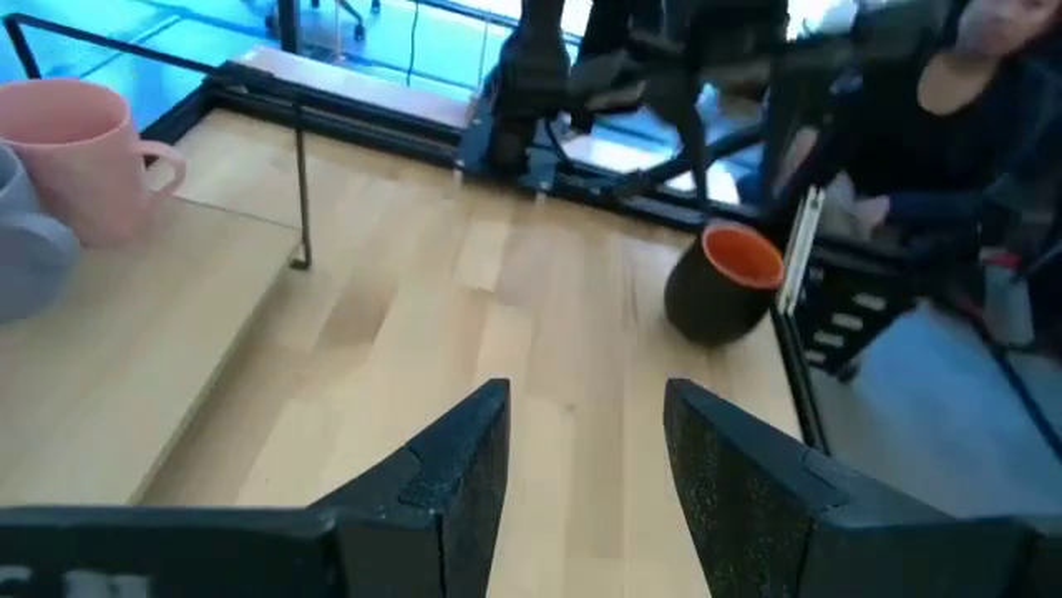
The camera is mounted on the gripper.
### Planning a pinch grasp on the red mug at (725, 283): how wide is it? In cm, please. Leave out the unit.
10.0

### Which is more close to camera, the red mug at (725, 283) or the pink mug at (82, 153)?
pink mug

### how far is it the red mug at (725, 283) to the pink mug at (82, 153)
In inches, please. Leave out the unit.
20.5

